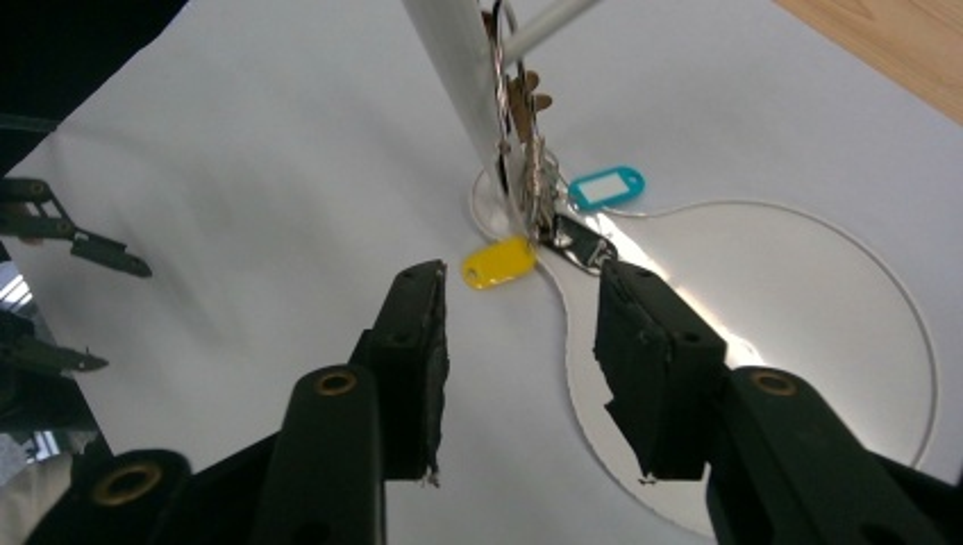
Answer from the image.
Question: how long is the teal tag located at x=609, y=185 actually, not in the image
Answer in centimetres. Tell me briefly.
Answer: End to end, the teal tag located at x=609, y=185 spans about 4 centimetres.

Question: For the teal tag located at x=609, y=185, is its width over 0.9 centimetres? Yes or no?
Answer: Yes.

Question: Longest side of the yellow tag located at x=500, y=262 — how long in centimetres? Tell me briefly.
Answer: The estimated length of the yellow tag located at x=500, y=262 is 4 centimetres.

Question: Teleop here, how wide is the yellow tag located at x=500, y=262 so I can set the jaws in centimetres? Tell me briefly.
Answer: The span of the yellow tag located at x=500, y=262 from edge to edge is 2 centimetres.

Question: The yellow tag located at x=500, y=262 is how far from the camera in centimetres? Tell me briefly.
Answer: The range from the camera to the yellow tag located at x=500, y=262 is 29 centimetres.

